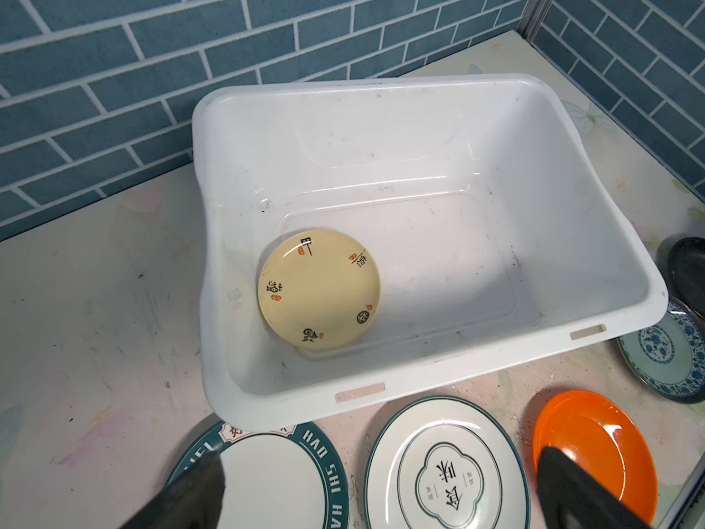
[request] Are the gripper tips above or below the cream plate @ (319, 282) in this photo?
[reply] below
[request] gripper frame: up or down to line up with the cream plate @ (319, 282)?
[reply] down
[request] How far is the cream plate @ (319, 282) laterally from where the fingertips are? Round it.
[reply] left 7 centimeters
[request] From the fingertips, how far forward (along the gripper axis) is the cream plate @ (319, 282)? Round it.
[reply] about 31 centimeters
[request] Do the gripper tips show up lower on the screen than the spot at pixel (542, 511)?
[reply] no
